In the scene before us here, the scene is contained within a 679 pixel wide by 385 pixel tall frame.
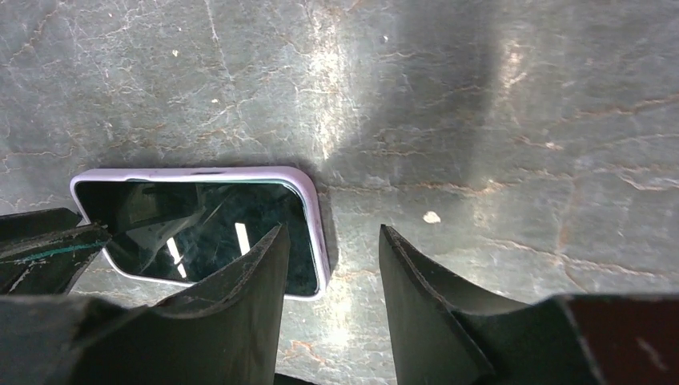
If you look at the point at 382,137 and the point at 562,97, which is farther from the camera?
the point at 382,137

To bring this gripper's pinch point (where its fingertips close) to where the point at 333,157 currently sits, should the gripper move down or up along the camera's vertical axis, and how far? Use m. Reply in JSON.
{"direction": "up", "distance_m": 0.034}

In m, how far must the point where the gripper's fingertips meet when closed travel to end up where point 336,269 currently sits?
0.044

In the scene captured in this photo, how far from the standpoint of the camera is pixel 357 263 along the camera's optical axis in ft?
0.595

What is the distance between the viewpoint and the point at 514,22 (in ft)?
0.373

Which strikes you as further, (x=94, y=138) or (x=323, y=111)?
(x=94, y=138)

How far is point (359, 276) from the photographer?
0.607 feet

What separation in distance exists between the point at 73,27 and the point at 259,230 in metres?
0.130

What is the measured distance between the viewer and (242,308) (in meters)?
0.073

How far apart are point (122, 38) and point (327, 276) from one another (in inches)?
5.97

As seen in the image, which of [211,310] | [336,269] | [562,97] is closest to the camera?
[211,310]

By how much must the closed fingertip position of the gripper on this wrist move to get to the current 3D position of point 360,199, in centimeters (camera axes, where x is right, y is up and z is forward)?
(1.3, 1.5, 1.3)

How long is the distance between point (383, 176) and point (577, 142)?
0.074 meters

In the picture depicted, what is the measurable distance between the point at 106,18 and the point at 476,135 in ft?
0.558

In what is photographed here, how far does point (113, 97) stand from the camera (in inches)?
6.88

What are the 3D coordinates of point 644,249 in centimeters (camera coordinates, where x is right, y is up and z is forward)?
(12.2, -2.3, 13.6)

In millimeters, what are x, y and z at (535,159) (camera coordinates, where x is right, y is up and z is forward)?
(76, 13, 132)

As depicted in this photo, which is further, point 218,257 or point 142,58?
point 218,257

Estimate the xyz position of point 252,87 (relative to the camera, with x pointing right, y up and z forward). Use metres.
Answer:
(-0.037, 0.046, 0.151)

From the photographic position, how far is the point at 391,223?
0.164m

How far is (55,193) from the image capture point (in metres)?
0.226

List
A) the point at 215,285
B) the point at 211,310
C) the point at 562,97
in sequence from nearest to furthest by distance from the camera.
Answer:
the point at 211,310, the point at 215,285, the point at 562,97

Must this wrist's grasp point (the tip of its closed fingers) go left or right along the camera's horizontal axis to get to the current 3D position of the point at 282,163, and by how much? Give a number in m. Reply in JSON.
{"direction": "left", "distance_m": 0.025}

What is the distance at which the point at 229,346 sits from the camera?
6.4 centimetres

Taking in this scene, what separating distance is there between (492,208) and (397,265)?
2.70 inches

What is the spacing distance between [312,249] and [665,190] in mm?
143

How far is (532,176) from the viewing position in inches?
5.32
